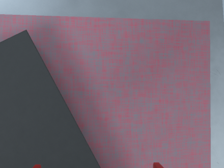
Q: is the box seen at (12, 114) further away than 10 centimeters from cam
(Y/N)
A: Y.
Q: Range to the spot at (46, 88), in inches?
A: 9.2 inches.
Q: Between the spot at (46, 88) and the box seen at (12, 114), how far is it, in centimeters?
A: 3.9 centimeters.
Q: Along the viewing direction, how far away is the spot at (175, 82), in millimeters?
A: 320 millimeters.
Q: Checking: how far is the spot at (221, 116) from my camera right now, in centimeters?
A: 33.7 centimeters.
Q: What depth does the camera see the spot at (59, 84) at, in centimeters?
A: 28.8 centimeters.
